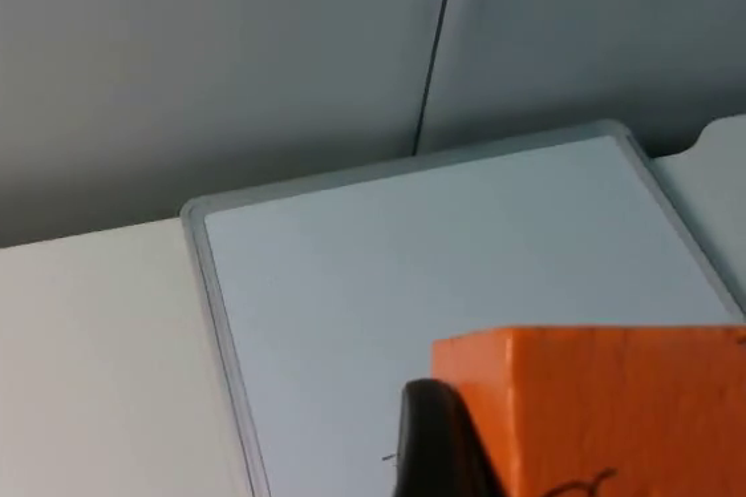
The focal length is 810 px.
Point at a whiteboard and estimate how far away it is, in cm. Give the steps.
Position in the image: (337, 275)
Edges: (227, 369), (697, 249)
Size in the image = √((697 − 227)² + (369 − 249)²) = 485 px
Real size ≈ 37.8 cm
Distance = focal length × real size ÷ size in the image = 810 × 37.8 ÷ 485 = 63.1 cm
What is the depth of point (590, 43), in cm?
67.1
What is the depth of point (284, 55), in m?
0.61
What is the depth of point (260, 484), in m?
0.53
